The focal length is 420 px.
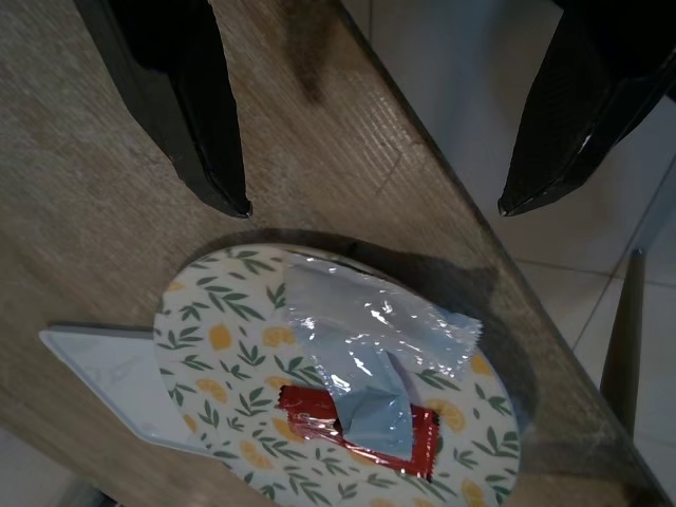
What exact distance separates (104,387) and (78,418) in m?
0.11

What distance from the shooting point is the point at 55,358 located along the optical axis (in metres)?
0.32

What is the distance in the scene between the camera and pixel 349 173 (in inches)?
5.91

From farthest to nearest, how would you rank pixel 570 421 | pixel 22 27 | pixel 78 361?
pixel 78 361 > pixel 570 421 > pixel 22 27

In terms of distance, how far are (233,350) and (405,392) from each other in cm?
9.0

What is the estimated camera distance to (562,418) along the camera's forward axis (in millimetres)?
196

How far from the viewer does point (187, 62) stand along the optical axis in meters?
0.07

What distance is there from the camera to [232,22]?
125 mm

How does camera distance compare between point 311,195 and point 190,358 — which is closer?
point 311,195

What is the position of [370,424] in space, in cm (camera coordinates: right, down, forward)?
(1.5, 7.4, 19.0)

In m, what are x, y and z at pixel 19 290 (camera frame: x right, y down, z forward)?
(-0.204, 0.019, 0.269)

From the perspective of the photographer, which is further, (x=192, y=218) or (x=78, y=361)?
(x=78, y=361)

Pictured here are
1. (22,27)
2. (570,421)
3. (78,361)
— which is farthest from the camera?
(78,361)

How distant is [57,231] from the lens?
0.713 ft

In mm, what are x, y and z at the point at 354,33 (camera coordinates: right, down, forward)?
(5, -66, 120)

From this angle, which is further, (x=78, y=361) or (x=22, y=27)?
(x=78, y=361)

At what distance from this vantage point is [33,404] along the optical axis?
0.42 m

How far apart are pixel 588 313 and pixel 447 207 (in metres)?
1.11

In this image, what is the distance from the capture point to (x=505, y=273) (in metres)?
0.16

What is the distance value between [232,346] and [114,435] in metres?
0.27

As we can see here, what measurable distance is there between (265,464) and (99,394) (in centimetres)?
15.2

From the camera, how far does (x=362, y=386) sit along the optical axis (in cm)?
18.4

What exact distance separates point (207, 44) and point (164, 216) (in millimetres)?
130
